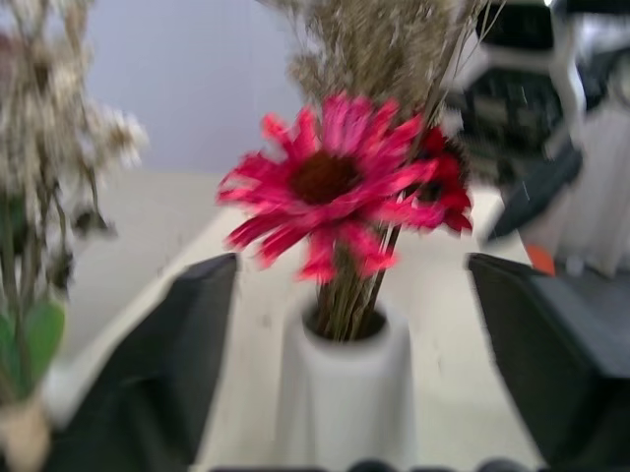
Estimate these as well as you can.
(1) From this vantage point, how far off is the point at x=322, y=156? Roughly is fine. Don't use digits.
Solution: Ten centimetres.
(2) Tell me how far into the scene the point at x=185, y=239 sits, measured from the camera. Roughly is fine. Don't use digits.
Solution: Fifty-one centimetres.
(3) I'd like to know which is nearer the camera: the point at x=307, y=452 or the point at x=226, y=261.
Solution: The point at x=226, y=261.
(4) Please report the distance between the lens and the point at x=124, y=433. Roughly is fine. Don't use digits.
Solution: Six centimetres.
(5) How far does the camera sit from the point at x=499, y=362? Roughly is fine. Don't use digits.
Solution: Eight centimetres.
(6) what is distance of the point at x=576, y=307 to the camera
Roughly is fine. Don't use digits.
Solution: Seven centimetres.
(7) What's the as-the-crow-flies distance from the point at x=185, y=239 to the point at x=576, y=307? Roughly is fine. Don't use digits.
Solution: Forty-nine centimetres.
